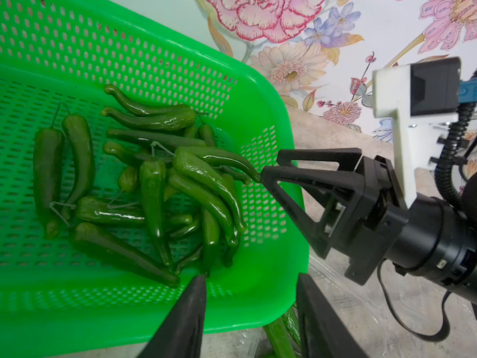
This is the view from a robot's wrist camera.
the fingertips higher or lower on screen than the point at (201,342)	higher
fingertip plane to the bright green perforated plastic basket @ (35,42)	7.5 inches
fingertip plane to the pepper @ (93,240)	3.1 inches
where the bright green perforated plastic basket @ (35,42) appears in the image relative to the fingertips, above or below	above
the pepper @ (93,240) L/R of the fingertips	left
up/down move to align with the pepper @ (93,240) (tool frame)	2.1 inches down
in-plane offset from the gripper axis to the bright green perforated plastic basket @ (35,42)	8.7 inches left, 3.4 inches up
